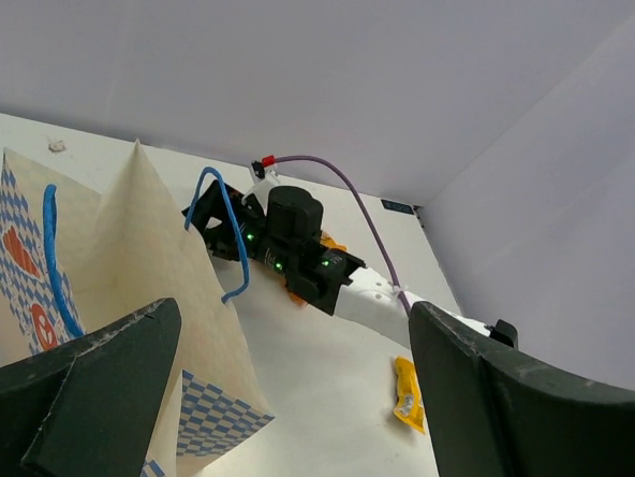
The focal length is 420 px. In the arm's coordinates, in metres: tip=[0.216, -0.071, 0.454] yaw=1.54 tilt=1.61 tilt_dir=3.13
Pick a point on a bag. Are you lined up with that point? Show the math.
Bag: pixel (123, 253)
Going straight down, the gripper lands at: (168, 440)
Error right in the image ~ -0.065 m
Error up in the image ~ 0.236 m
Image right, in the arm's axes = (cos(yaw), sin(yaw)) = (cos(1.54), sin(1.54)) = (0.031, 1.000)
Image up, in the arm's axes = (-sin(yaw), cos(yaw)) = (-1.000, 0.031)
Move = error right * image right + error up * image up = -0.065 * (0.031, 1.000) + 0.236 * (-1.000, 0.031) = (-0.238, -0.058) m
New position = tip + move = (0.216, -0.071) + (-0.238, -0.058) = (-0.022, -0.129) m
Length of the move = sqrt((-0.238)**2 + (-0.058)**2) = 0.245 m
Lined up (within 0.02 m)? 0.245 >= 0.02, so no
